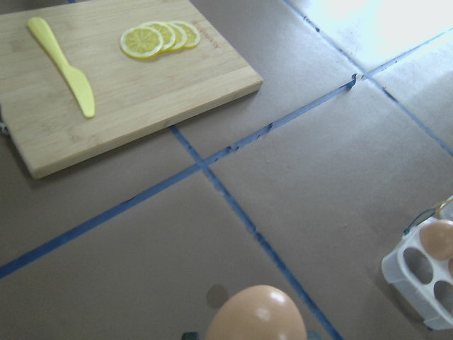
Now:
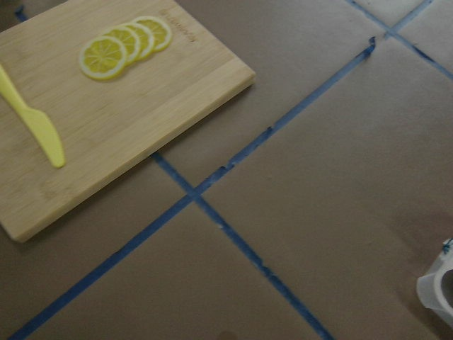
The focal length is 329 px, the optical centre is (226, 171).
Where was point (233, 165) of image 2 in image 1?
[238, 147]
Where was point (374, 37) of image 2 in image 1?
[355, 75]
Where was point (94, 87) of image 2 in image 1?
[128, 63]
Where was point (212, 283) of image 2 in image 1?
[214, 236]
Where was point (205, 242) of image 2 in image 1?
[210, 202]
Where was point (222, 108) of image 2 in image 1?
[232, 102]
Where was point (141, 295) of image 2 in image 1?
[151, 236]
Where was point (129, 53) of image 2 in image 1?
[164, 43]
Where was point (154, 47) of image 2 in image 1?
[185, 44]
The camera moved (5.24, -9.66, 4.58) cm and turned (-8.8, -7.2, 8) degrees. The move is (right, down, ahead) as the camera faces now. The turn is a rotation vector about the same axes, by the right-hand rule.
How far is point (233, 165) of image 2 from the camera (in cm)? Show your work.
In image 1: (238, 147)
Lens distortion: small
Corrected for the turn = (238, 147) rotated by (8.8, 7.2, -8) degrees = (273, 90)
Shift in y = 90 - 165 = -75 px
Pixels from centre = 90 - 171 = -81 px
Depth = (focal length × move down - pixels from centre × move ahead) / shift = (329 × (-9.66) - (-81) × 4.58) / (-75) = (-3178.14 - (-370.98)) / (-75) = -2807.16 / (-75) = 37.4 cm
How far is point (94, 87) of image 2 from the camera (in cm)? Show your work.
In image 1: (128, 63)
Lens distortion: small
Corrected for the turn = (128, 63) rotated by (8.8, 7.2, -8) degrees = (149, 21)
Shift in y = 21 - 87 = -66 px
Pixels from centre = 21 - 171 = -150 px
Depth = (focal length × move down - pixels from centre × move ahead) / shift = (329 × (-9.66) - (-150) × 4.58) / (-66) = (-3178.14 - (-687)) / (-66) = -2491.14 / (-66) = 37.7 cm
